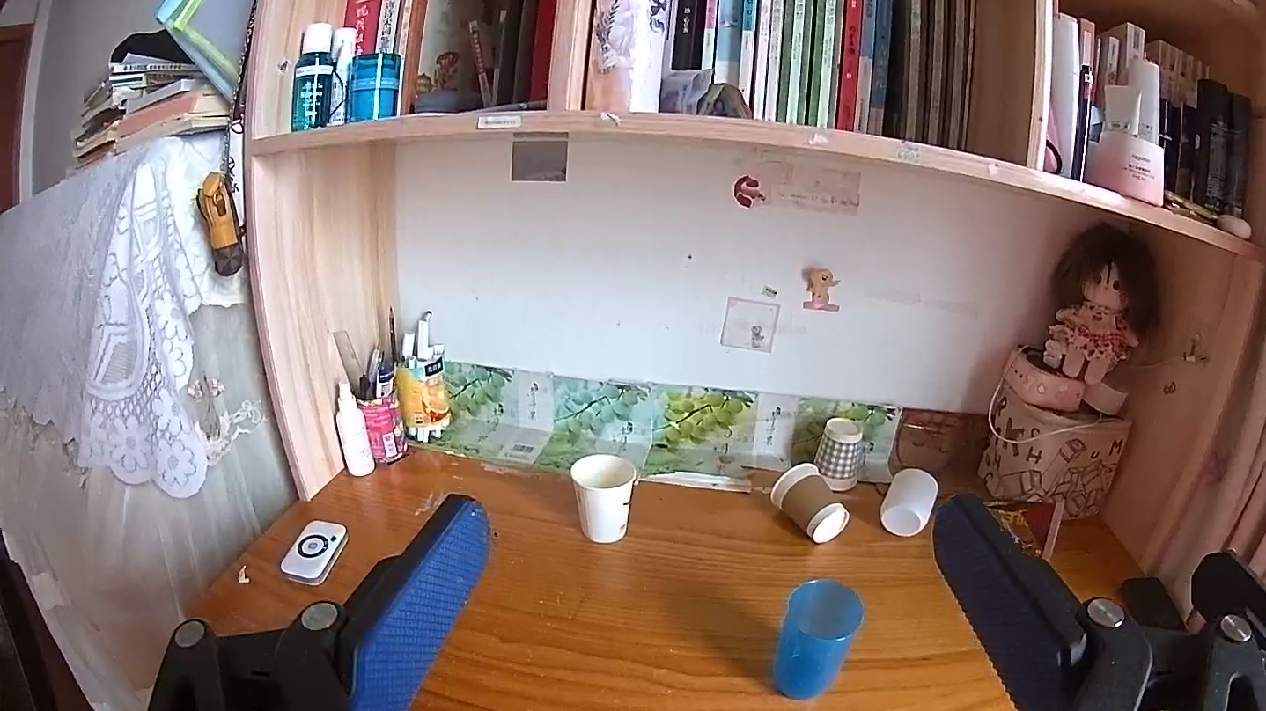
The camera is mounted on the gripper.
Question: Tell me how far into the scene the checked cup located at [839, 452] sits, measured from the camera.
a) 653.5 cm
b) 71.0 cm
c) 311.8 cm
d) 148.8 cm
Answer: b

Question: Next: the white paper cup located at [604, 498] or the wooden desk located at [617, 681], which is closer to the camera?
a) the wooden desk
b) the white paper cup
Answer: a

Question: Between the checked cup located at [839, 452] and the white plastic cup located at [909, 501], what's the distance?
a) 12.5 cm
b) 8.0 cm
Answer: a

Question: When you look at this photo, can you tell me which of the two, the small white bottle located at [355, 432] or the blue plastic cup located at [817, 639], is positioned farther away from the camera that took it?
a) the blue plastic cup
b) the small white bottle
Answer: b

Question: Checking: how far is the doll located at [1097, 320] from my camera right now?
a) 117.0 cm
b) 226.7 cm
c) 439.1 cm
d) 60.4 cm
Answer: d

